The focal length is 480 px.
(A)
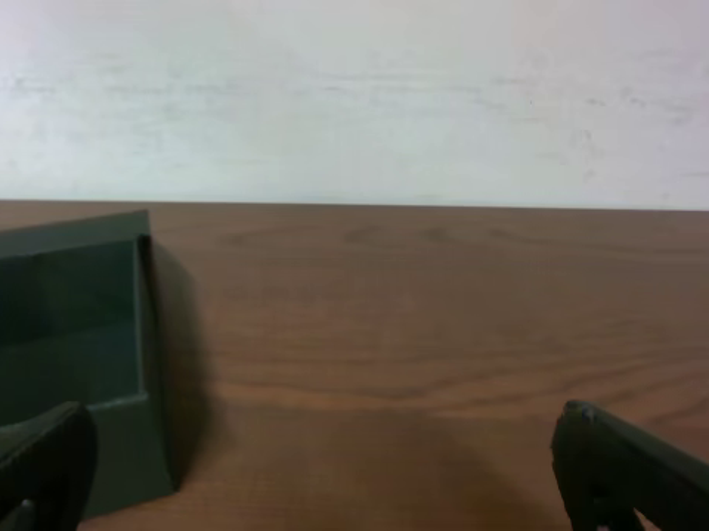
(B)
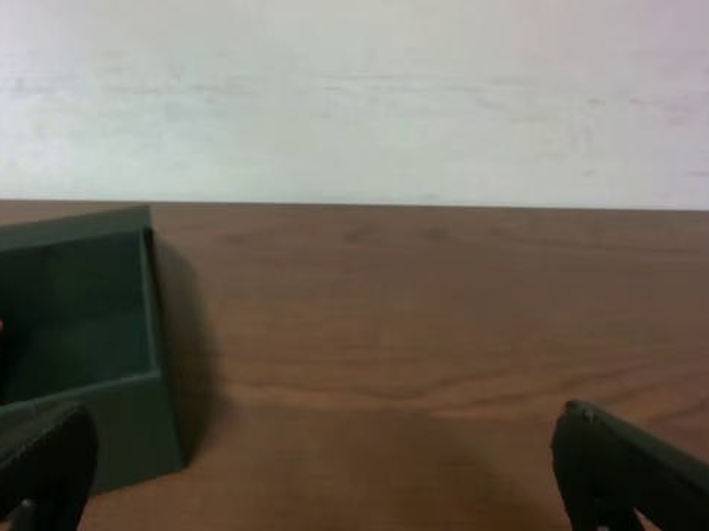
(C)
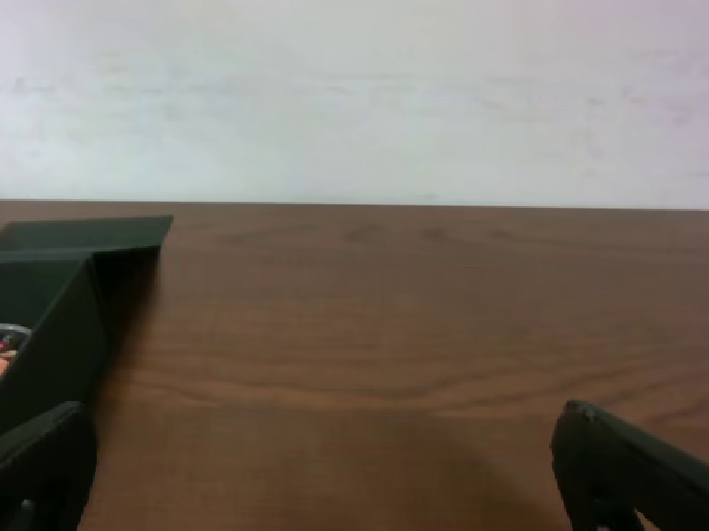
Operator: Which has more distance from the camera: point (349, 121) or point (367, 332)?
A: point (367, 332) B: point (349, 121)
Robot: B
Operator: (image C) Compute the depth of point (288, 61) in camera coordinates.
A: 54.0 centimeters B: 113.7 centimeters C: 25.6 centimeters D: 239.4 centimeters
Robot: A
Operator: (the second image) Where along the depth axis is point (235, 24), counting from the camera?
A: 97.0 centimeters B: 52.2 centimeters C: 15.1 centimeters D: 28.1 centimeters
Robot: B
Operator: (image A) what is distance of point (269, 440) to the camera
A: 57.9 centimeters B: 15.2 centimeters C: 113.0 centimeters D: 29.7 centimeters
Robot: D
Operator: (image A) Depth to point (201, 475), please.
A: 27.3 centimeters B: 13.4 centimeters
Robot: A
